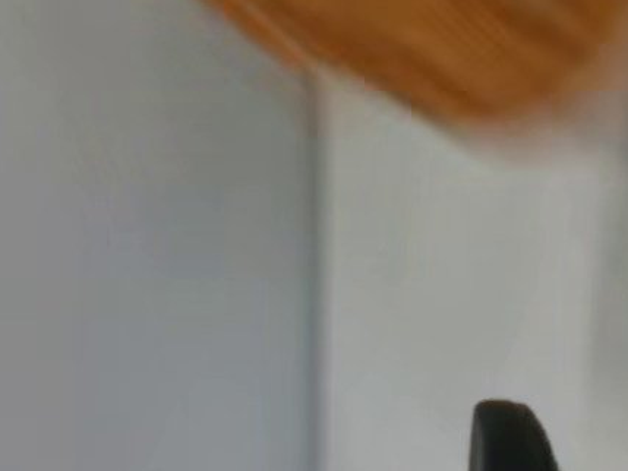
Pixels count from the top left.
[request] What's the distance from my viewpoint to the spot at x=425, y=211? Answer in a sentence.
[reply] The z-distance from the camera to the spot at x=425, y=211 is 536 mm.
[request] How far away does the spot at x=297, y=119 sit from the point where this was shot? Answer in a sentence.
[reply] The spot at x=297, y=119 has a depth from the camera of 611 mm.
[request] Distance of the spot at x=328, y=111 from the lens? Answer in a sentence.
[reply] From where the picture was taken, the spot at x=328, y=111 is about 578 mm away.
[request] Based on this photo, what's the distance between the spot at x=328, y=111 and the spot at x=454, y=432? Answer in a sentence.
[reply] As the crow flies, the spot at x=328, y=111 to the spot at x=454, y=432 is 218 mm.
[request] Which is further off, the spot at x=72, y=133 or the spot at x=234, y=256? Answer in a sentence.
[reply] Of the two, the spot at x=72, y=133 and the spot at x=234, y=256, the farther is the spot at x=234, y=256.
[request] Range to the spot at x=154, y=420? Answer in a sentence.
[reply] The distance from the camera to the spot at x=154, y=420 is 566 mm.
